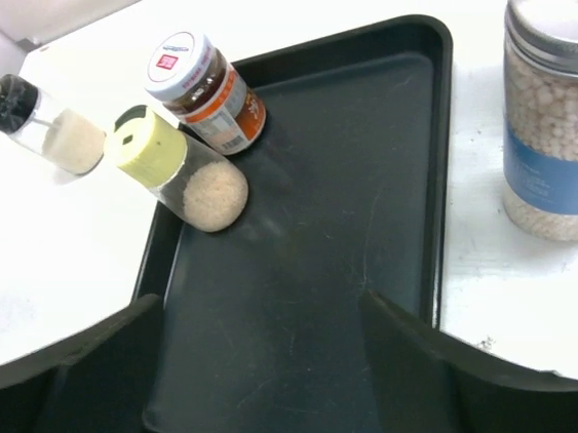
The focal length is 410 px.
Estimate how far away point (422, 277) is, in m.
0.252
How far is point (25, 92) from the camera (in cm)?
39.8
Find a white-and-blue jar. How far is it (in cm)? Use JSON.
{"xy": [550, 123], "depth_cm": 14.1}
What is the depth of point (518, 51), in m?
0.128
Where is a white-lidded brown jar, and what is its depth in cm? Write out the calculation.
Pixel: (206, 90)
Endpoints: (157, 46), (257, 136)
Apparent size = √((257 - 157)² + (136 - 46)²) = 135 px
True size ≈ 10.4 cm
Distance = focal length · true size / apparent size = 410 · 10.4 / 135 = 31.6 cm
